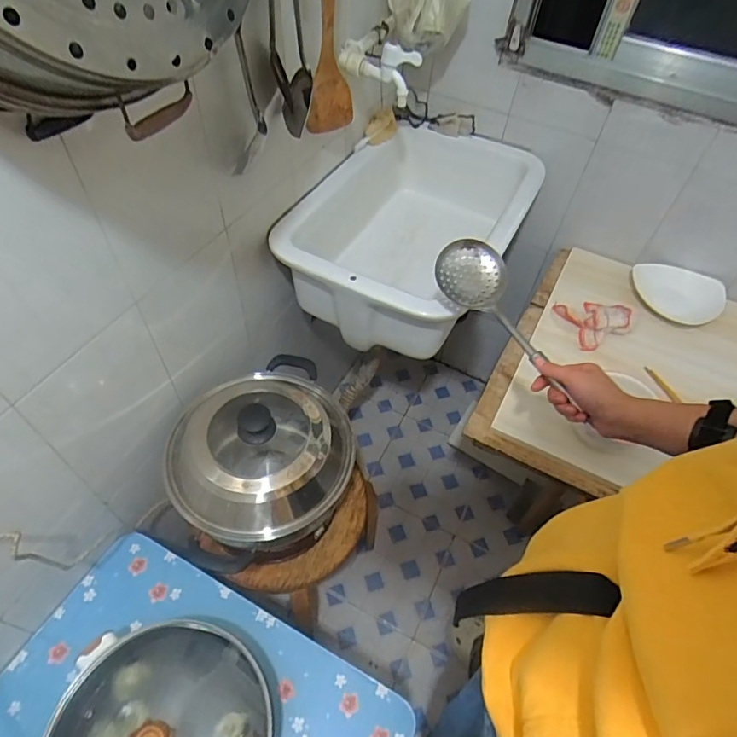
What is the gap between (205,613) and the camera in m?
0.789

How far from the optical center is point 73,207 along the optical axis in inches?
21.46

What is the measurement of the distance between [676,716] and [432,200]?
1.086 metres

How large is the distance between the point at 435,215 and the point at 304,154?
1.324 ft

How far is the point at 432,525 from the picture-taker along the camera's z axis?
4.461 ft

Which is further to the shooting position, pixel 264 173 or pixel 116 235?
pixel 264 173

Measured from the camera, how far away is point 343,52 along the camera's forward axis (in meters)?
0.844

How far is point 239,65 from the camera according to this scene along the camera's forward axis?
0.636m

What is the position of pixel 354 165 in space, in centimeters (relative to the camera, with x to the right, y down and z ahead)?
(-3.0, -43.5, 105.1)

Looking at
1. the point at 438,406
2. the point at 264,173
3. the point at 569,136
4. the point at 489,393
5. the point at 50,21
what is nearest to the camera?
the point at 50,21

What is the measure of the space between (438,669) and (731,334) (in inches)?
38.61

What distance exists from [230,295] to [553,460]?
629 mm

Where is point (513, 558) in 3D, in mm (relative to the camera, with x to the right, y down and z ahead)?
(379, 497, 1283)

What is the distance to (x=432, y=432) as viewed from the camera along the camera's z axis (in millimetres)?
1511

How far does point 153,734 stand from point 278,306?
2.544ft

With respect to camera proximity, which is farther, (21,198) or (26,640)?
(26,640)

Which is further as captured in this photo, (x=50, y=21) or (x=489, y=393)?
(x=489, y=393)

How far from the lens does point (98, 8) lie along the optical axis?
311 millimetres

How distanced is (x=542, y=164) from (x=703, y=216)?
358 mm

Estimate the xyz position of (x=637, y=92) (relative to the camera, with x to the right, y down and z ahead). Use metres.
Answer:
(0.523, -0.536, 0.951)

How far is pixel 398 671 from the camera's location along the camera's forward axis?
44.38 inches

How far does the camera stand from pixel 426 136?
1.126 metres

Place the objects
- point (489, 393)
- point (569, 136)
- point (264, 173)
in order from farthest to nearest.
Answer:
1. point (569, 136)
2. point (489, 393)
3. point (264, 173)
